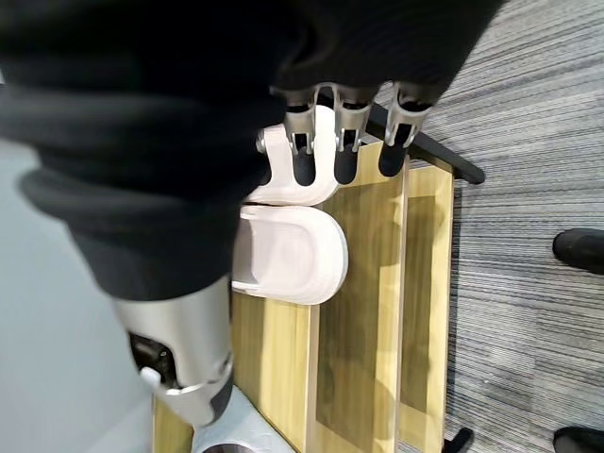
[request] Would you say the point at (371,268) sits under 90 cm away from the camera? Yes or no?
[reply] yes
[request] Let me know the depth of the point at (477,326). Give it in centimeters. Reply in plain English.
[reply] It's about 58.5 cm away.
[request] Not the pixel distance, the real one: how far is the point at (231,416) from the point at (552,351) in centimeters? Reply in plain English.
[reply] 53.6 cm or so.
[request] I'd like the distance from the camera to the point at (438,371). Give it in centimeters. Reply in plain English.
[reply] 54.5 cm.
[request] What's the z-distance of the point at (387,330) from the camera in centimeters? Reply in plain English.
[reply] About 42.6 cm from the camera.
[request] Now determine: the point at (270,357) or the point at (552,351), which is farther from the camera? Reply in plain English.
[reply] the point at (552,351)
